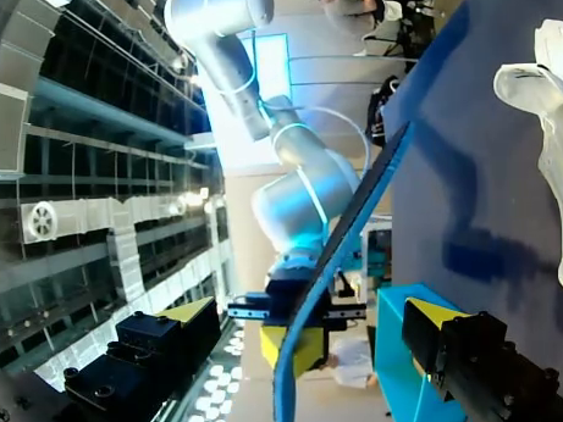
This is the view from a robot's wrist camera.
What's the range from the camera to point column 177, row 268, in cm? 576.2
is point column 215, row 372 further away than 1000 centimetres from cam No
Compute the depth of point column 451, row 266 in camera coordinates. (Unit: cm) 49.7
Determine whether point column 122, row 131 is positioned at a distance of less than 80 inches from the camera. No
